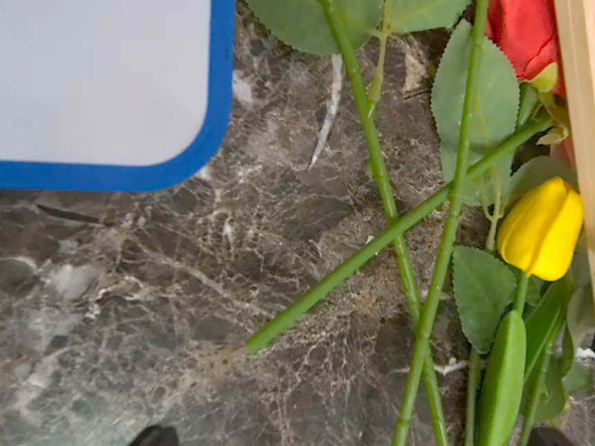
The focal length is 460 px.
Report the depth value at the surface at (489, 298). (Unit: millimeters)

Approximately 218 mm.

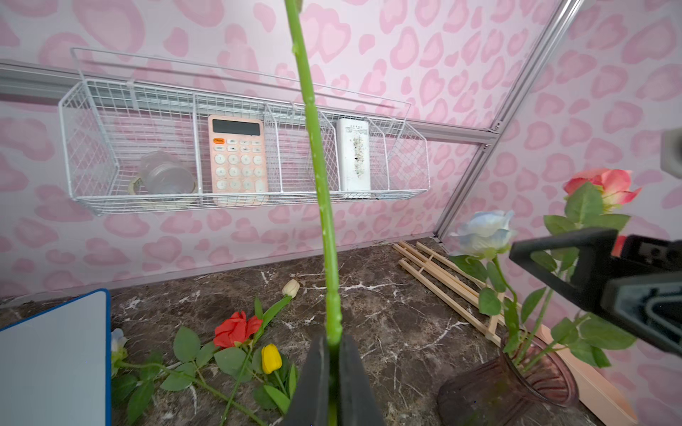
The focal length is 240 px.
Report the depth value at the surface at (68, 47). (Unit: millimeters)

Approximately 320 mm.

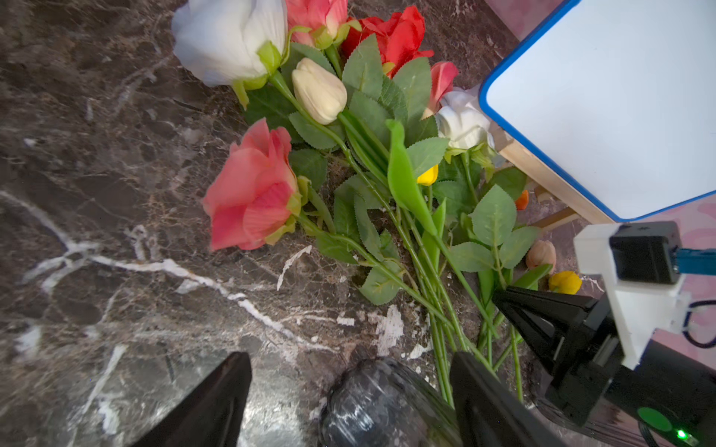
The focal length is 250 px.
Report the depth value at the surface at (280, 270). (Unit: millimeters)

Approximately 200 mm.

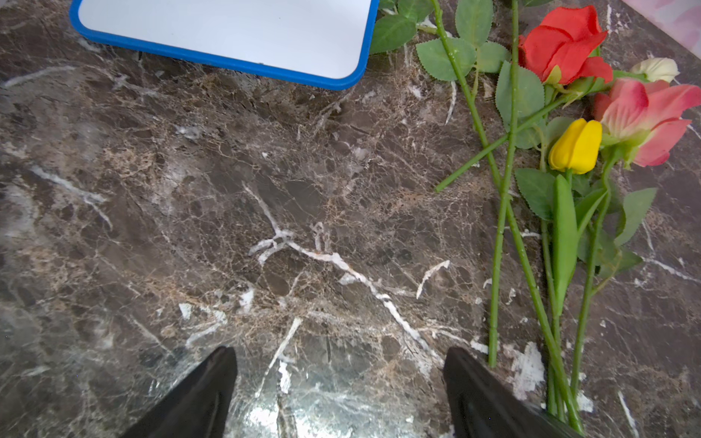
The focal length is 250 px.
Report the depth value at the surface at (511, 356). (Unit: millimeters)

Approximately 224 mm.

